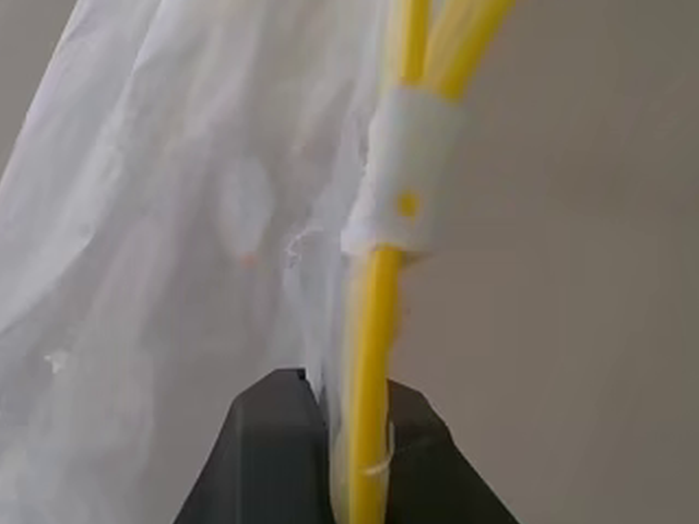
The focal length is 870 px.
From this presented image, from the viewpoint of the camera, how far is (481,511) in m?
0.07

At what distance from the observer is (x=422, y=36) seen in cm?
7.4

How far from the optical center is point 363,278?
0.07 m

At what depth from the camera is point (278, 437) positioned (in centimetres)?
7.1

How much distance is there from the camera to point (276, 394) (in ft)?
0.25
